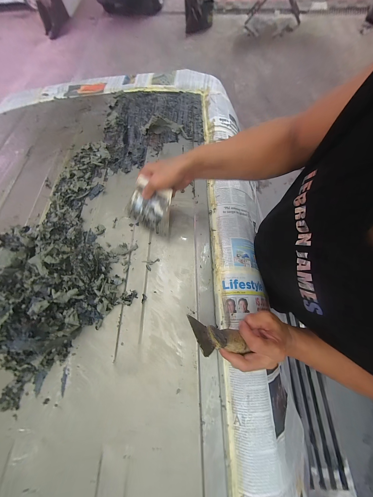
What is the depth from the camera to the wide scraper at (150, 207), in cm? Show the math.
Edges: (171, 190), (156, 233)
Physical span parallel to the image plane ≈ 10.9 cm
Span in the image = √((171 - 156)² + (233 - 190)²) = 46 px
Focal length ≈ 170 px
Distance from the camera = focal length × physical span / span in the image = 170 × 10.9 / 46 = 40.3 cm
